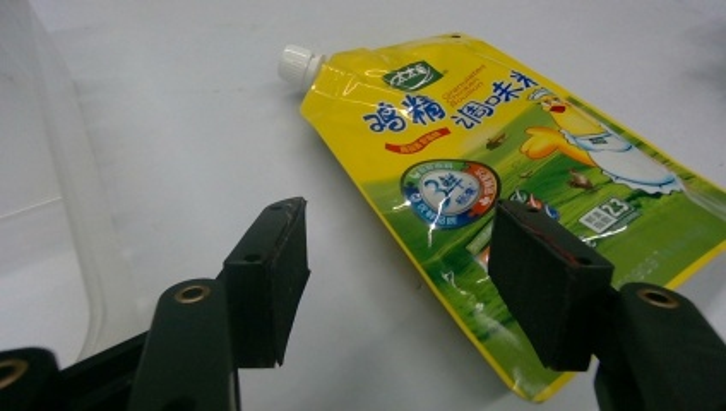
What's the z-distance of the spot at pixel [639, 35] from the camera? Roughly 27.7 cm
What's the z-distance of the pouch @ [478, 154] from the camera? Roughly 16.9 cm
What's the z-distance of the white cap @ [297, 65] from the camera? Roughly 20.0 cm
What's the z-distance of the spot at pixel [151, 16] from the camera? Roughly 26.1 cm
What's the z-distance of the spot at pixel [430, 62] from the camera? Roughly 22.0 cm
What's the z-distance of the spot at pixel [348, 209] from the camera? Roughly 17.2 cm
